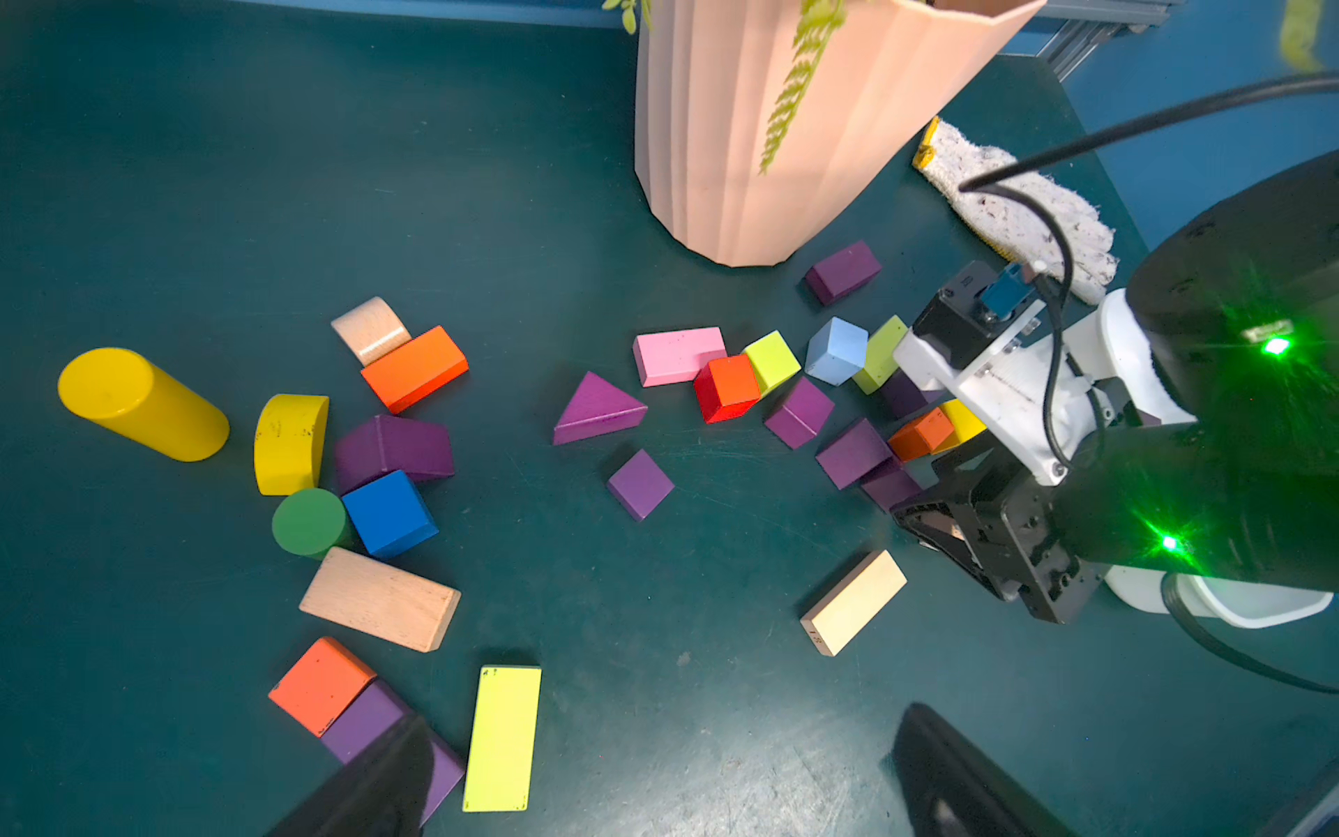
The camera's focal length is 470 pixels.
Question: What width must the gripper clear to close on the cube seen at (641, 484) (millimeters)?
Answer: 30 millimeters

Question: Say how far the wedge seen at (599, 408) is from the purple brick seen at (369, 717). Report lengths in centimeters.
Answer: 17.8 centimeters

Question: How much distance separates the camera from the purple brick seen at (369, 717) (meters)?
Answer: 0.217 meters

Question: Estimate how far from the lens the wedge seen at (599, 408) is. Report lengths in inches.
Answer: 10.6 inches

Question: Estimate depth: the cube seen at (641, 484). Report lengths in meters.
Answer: 0.278 meters

